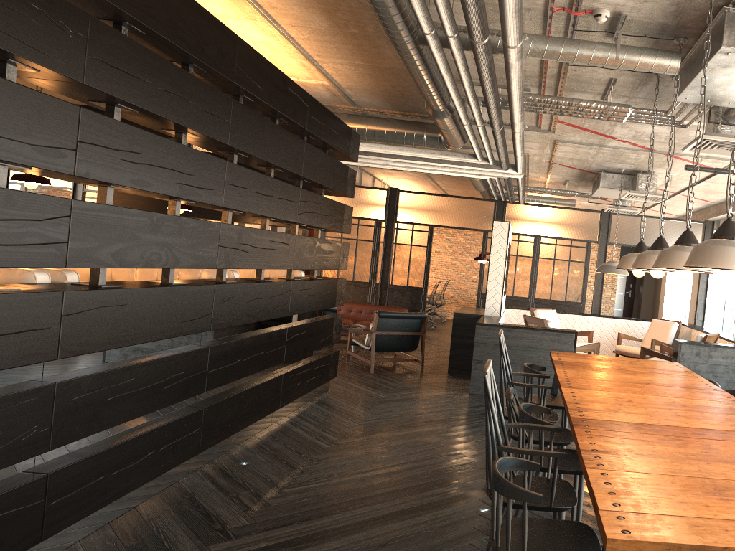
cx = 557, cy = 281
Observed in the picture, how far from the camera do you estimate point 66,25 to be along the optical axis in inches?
93.3

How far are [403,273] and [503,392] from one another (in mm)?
8399

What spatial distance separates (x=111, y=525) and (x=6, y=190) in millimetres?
1766

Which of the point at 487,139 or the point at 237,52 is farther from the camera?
the point at 487,139

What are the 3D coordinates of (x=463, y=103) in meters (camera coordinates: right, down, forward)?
(-0.76, -1.43, 4.81)

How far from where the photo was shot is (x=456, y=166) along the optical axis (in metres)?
7.59

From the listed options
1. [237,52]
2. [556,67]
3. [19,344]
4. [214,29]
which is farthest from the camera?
[556,67]

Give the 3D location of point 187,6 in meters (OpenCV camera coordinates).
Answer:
(-1.95, -1.45, 3.15)

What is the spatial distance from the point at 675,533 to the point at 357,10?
383cm

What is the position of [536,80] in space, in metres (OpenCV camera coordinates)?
(-0.18, -1.72, 5.11)

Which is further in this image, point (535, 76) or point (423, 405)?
point (423, 405)

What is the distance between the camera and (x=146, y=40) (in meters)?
3.05

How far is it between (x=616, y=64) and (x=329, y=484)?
10.6ft

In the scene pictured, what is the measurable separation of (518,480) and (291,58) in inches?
167

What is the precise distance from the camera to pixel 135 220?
290 cm

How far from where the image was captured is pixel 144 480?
3.19m

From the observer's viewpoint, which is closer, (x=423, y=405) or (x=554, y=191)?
(x=423, y=405)

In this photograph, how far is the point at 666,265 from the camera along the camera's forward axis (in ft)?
10.4

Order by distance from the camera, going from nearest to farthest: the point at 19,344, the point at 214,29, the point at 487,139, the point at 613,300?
the point at 19,344 < the point at 214,29 < the point at 487,139 < the point at 613,300

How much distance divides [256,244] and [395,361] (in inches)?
178

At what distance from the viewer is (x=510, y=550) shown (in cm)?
214

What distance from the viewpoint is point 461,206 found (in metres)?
11.0

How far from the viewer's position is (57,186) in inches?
417
